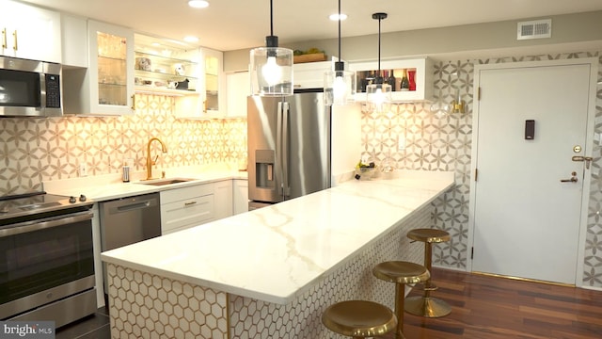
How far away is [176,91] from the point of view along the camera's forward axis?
14.7 ft

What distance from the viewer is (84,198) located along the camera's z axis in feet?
10.6

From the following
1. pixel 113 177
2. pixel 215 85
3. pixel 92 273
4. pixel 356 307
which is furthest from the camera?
pixel 215 85

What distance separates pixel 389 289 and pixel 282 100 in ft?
6.77

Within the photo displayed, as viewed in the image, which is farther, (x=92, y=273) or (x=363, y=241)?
(x=92, y=273)

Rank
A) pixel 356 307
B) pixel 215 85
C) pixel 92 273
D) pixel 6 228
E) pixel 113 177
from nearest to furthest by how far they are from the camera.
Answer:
pixel 356 307, pixel 6 228, pixel 92 273, pixel 113 177, pixel 215 85

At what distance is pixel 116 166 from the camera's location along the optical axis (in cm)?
421

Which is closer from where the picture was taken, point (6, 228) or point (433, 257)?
point (6, 228)

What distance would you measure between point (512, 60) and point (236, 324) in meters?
3.72

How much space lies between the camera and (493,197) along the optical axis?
4340mm

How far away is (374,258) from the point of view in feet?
9.72

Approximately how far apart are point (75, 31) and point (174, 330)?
272 centimetres

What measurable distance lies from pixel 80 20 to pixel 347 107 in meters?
2.47

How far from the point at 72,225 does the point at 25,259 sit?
37cm

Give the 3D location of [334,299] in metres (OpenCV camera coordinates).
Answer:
(0.18, 0.72, 2.43)

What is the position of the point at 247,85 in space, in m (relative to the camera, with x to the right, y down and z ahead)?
(-0.60, -0.94, 4.95)

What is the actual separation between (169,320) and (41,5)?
8.63 feet

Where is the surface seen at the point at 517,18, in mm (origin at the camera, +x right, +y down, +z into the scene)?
(1758, -1224, 3582)

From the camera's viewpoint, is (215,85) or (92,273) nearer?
(92,273)

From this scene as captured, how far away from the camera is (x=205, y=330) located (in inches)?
65.1

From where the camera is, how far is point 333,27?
3.90 m

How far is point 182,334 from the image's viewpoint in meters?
1.73

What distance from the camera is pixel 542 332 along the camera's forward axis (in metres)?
3.13
